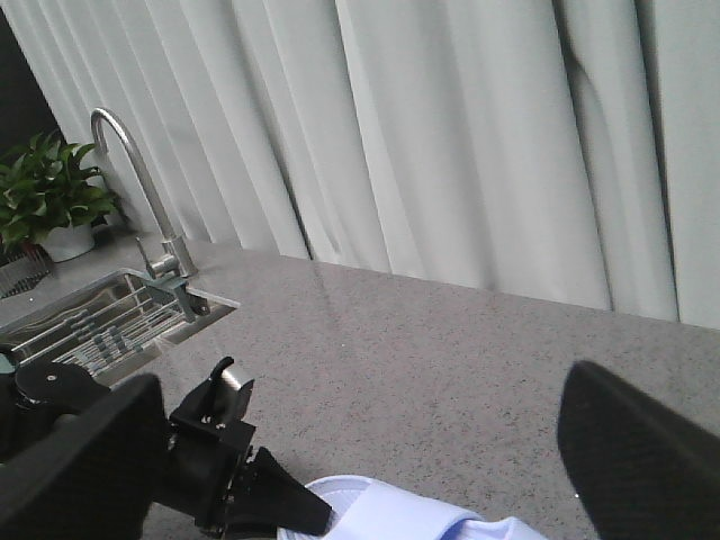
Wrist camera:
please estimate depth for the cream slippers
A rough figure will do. Not found.
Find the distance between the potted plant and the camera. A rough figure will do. 153 cm.
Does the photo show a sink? Yes.
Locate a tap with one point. (136, 169)
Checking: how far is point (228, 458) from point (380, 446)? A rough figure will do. 21 cm.
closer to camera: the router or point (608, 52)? Not found.
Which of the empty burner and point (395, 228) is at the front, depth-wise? Empty burner not found.
